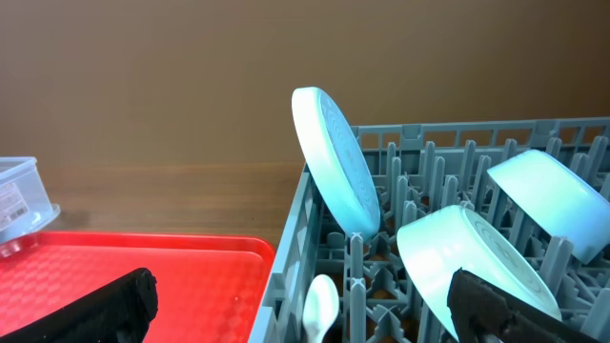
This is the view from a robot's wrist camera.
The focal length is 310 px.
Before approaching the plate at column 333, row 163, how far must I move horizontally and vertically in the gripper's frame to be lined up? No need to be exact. 3cm right, 3cm down
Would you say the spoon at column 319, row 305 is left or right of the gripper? right
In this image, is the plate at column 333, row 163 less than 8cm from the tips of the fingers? no
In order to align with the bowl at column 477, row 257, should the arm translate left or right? right
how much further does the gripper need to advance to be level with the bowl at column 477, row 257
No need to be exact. roughly 8cm
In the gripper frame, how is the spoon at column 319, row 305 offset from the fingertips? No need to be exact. 1cm right, 14cm down, 12cm forward
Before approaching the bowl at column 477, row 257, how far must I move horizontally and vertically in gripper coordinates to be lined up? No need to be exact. 11cm right, 5cm down
